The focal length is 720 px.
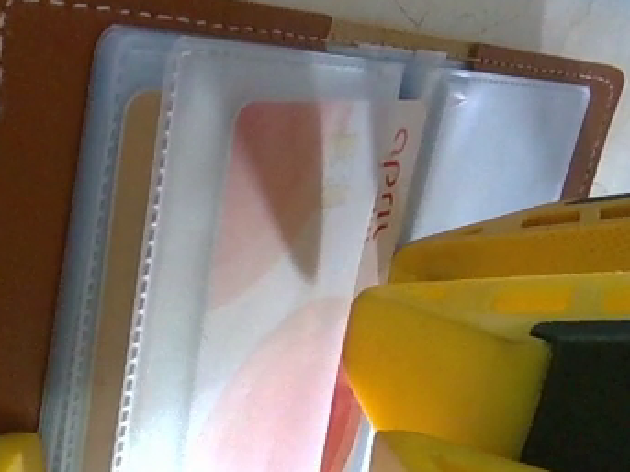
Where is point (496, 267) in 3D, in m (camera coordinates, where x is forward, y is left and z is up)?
(0.133, -0.031, -0.005)

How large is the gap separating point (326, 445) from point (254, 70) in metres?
0.08

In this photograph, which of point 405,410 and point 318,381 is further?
point 318,381

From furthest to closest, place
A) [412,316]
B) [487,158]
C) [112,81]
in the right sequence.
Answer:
[487,158]
[412,316]
[112,81]

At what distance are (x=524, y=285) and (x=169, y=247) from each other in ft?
0.16

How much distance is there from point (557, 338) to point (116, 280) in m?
0.05

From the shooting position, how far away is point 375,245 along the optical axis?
5.17 inches

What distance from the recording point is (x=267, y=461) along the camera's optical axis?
12.8 centimetres

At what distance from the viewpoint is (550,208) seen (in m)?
0.14

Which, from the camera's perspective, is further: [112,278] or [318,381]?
[318,381]

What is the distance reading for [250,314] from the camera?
11.1 cm

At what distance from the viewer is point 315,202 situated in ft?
0.37

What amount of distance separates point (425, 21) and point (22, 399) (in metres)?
0.10

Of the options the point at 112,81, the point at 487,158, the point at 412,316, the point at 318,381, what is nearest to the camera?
the point at 112,81

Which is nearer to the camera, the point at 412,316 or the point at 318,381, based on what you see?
the point at 412,316

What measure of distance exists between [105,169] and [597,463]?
0.06m

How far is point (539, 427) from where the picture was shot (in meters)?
0.09

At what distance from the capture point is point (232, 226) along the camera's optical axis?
102 mm

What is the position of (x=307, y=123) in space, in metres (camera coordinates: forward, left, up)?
(0.107, 0.001, 0.017)

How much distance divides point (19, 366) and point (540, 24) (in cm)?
14.0

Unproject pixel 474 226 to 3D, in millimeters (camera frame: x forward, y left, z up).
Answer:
(141, -29, 2)

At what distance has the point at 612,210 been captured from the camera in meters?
0.14

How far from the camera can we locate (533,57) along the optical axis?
0.551ft
